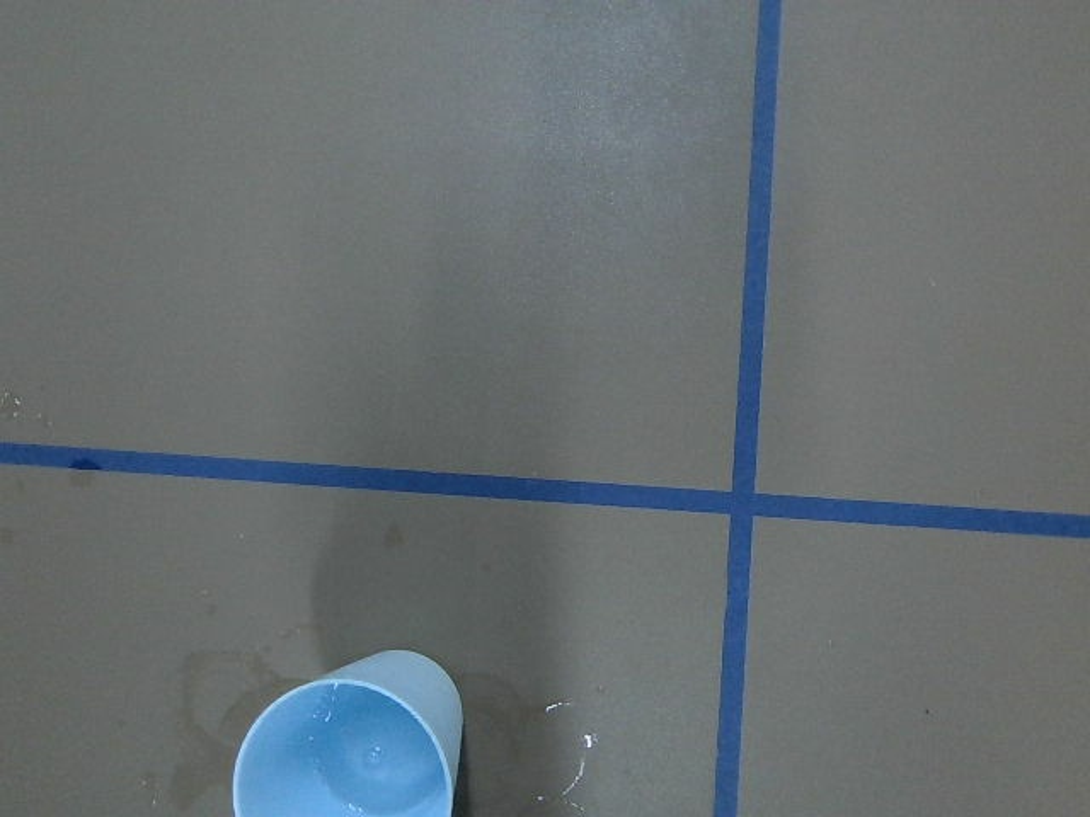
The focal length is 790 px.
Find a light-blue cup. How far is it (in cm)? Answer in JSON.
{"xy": [361, 741], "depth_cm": 34.3}
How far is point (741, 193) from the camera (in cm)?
35.2
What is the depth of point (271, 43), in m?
0.371
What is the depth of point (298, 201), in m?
0.366
